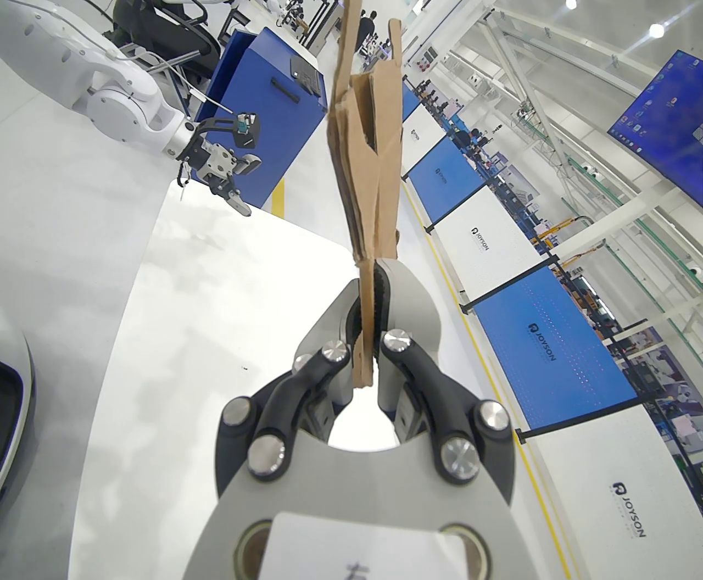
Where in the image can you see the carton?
(365,181)

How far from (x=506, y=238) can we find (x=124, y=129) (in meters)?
3.611

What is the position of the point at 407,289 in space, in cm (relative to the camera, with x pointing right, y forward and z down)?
(2.1, 10.6, 0.3)

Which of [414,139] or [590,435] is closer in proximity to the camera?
[590,435]

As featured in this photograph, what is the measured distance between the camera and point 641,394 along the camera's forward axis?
2014 millimetres

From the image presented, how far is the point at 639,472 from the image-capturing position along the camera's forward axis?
6.097ft

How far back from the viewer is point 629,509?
181.7 cm

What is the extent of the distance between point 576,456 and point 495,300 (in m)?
1.612

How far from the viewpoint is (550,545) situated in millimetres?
2052

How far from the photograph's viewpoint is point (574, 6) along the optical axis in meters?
3.207

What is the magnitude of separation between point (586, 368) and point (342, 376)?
313.0 cm

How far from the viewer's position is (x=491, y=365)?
119.58 inches

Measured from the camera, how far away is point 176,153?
1.397 ft

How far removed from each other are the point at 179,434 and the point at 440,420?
18.88 inches

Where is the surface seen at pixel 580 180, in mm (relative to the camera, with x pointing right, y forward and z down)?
(3362, 3878, -1533)

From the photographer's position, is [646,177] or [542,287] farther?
[646,177]

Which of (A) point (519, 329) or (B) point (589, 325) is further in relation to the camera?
(A) point (519, 329)

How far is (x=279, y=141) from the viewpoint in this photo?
50.17 inches
